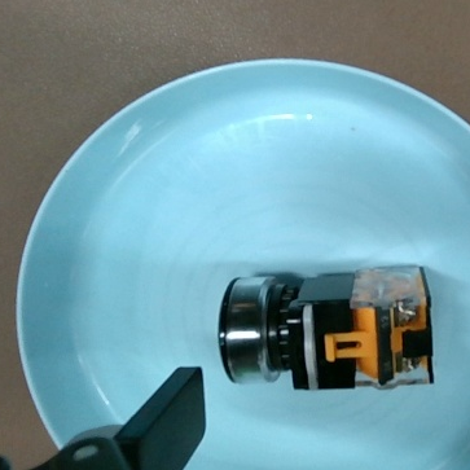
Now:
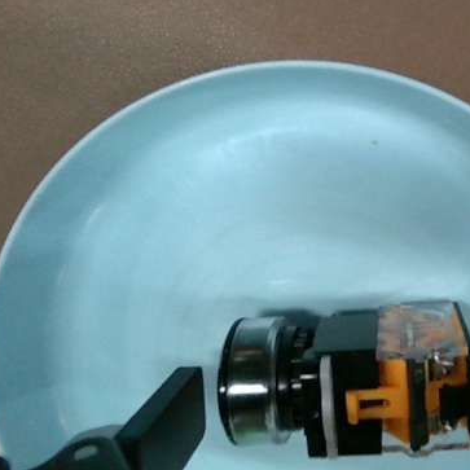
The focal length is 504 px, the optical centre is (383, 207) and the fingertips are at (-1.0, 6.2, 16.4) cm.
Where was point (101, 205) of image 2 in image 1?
[118, 180]
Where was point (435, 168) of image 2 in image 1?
[405, 152]
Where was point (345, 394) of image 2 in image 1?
[324, 336]
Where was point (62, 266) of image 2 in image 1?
[84, 237]
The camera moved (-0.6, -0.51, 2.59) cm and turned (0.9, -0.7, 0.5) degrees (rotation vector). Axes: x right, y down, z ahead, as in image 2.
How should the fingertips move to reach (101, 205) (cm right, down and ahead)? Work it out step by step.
In image 1: (118, 180)
Lens distortion: small
With the camera's turn undone = (118, 180) rotated by (-0.9, 0.7, -0.5) degrees = (126, 190)
Shift in x = 126 - 101 = 25 px
Pixels from centre = 126 - 383 = -257 px
Depth = (focal length * move right - pixels from centre * move ahead) / shift = (504 * (-0.6) - (-257) * 2.59) / 25 = (-302.4 - (-665.63)) / 25 = 363.23 / 25 = 14.5 cm
Right of the camera = (x - centre x) * depth / focal length = (101 - 383) * 14.5 / 504 = -8.1 cm
Down from the camera = (y - centre y) * depth / focal length = (205 - 207) * 14.5 / 504 = -0.1 cm
Offset = (right, down, depth) - fingertips = (-8.1, -0.1, 14.5) - (-1.0, 6.2, 16.4) = (-7.1, -6.3, -1.9) cm
Between the fingers? no
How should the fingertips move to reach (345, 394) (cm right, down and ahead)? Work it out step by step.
In image 1: (324, 336)
Lens distortion: small
With the camera's turn undone = (324, 336) rotated by (-0.9, 0.7, -0.5) degrees = (331, 345)
Shift in y = 345 - 394 = -49 px
Pixels from centre = 345 - 207 = 138 px
Depth = (focal length * move down - pixels from centre * move ahead) / shift = (504 * (-0.51) - 138 * 2.59) / (-49) = (-257.04 - 357.42) / (-49) = -614.46 / (-49) = 12.5 cm
Right of the camera = (x - centre x) * depth / focal length = (345 - 383) * 12.5 / 504 = -0.9 cm
Down from the camera = (y - centre y) * depth / focal length = (394 - 207) * 12.5 / 504 = 4.6 cm
Offset = (right, down, depth) - fingertips = (-0.9, 4.6, 12.5) - (-1.0, 6.2, 16.4) = (0.1, -1.6, -3.9) cm
Between the fingers? no
